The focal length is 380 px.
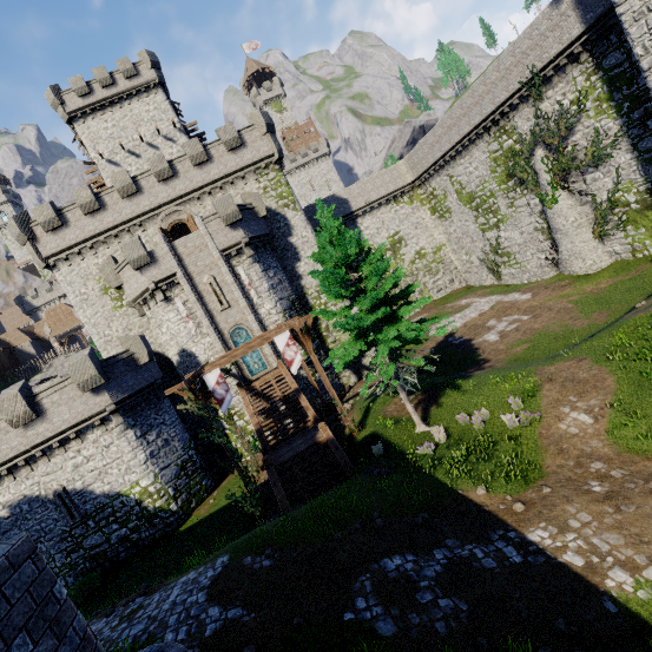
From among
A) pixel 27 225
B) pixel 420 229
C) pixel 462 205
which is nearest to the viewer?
pixel 27 225

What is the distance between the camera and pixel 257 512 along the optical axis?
17810 millimetres

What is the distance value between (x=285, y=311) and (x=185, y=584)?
1986 centimetres

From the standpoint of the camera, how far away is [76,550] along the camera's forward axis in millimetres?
21215

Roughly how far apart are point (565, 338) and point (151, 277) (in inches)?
1016

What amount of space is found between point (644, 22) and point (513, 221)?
1667 centimetres

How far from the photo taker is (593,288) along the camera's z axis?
84.7 ft

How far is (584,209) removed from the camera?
27.3 meters

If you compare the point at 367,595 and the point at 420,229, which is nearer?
the point at 367,595

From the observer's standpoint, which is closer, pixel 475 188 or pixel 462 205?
pixel 475 188

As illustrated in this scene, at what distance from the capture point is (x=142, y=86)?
38844mm

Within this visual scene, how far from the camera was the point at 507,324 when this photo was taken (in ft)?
88.0

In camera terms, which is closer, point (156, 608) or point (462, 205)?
point (156, 608)

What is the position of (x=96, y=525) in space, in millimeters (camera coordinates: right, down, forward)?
(-13582, 11739, 21470)

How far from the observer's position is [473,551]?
9.73m

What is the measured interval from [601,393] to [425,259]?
102 feet

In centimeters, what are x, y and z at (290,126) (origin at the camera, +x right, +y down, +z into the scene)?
(-722, -3987, 7560)

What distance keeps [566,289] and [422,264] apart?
1726 cm

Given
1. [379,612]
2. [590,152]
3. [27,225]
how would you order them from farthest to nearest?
[27,225] > [590,152] > [379,612]

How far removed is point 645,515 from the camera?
9306 millimetres

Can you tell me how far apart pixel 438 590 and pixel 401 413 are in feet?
38.3

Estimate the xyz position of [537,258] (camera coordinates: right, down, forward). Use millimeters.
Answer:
(17899, -5734, 33162)

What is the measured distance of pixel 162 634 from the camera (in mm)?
8698
